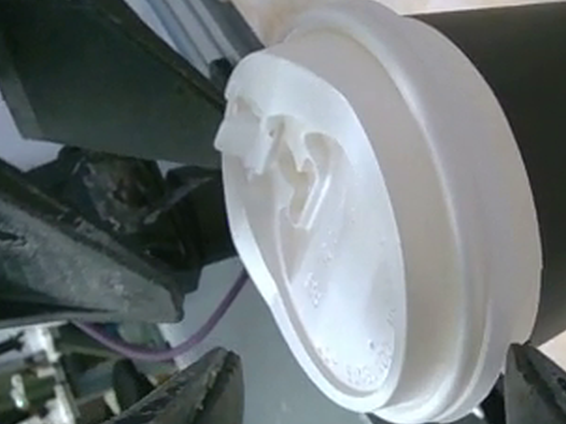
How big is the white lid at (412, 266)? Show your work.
Physical span ≈ 7.7 cm
Opposite edges: (293, 29), (479, 399)
Span in the image = √((479 - 293)² + (399 - 29)²) = 414 px
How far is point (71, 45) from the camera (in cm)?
19.9
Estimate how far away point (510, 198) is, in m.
0.14
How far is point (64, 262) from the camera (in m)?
0.17
